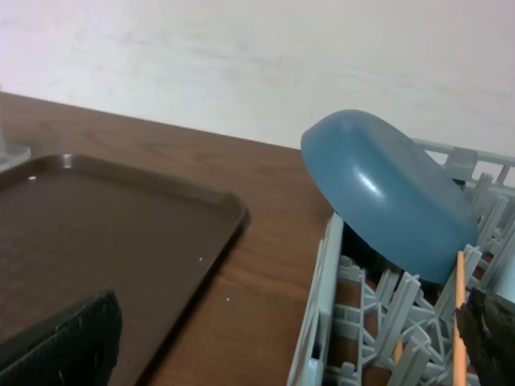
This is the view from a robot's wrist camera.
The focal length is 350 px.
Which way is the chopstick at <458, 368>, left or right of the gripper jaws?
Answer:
right
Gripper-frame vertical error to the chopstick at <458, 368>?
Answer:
down 117 mm
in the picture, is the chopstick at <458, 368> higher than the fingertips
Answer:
no
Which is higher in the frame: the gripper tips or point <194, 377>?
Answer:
the gripper tips
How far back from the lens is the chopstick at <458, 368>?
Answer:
213 mm
